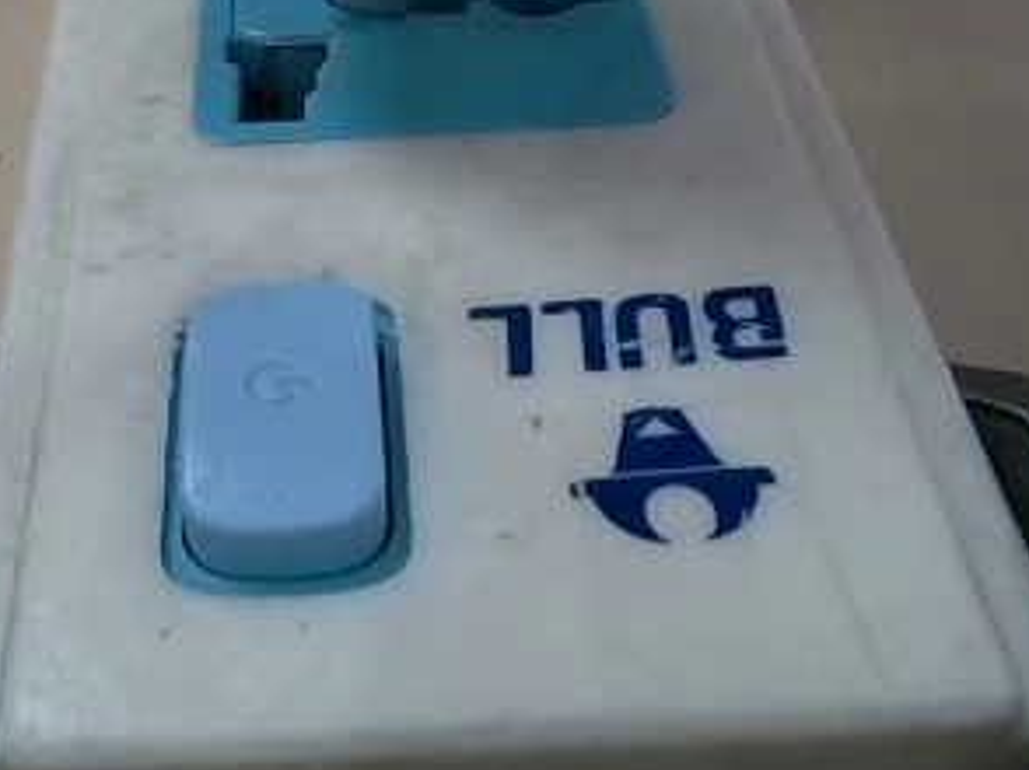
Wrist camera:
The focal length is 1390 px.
**Question:** How broad is the blue switch located at (285, 439) (cm)?
**Answer:** 1.2

**Question:** Which has the larger distance to the camera, the blue switch located at (285, 439) or the blue socket located at (435, 36)?
**Answer:** blue socket

**Question:** What's the spatial distance between the blue switch located at (285, 439) and the blue socket located at (435, 36) (cm)?
**Answer:** 3.5

